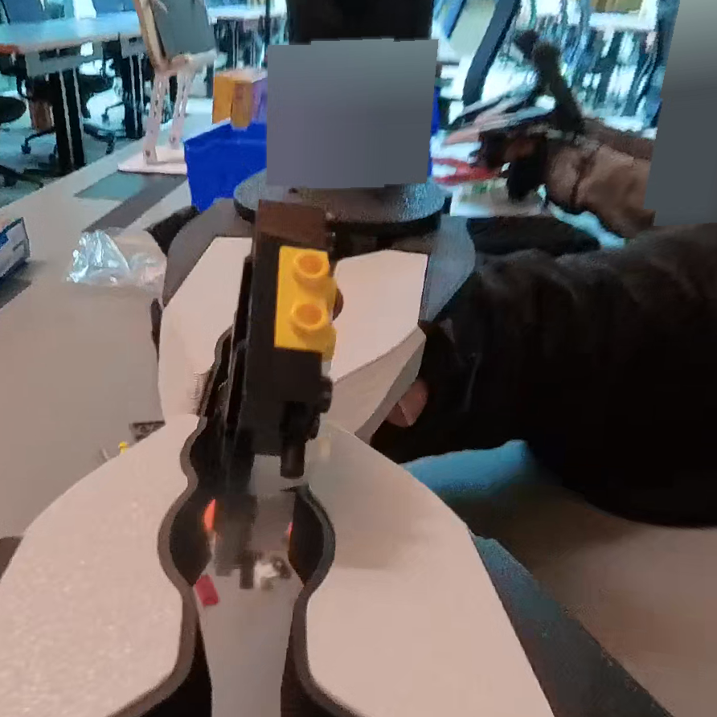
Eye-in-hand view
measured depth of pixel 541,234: 82.7 centimeters
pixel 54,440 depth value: 37.9 centimeters
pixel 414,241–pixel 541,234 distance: 63.8 centimeters
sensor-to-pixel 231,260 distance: 20.4 centimeters
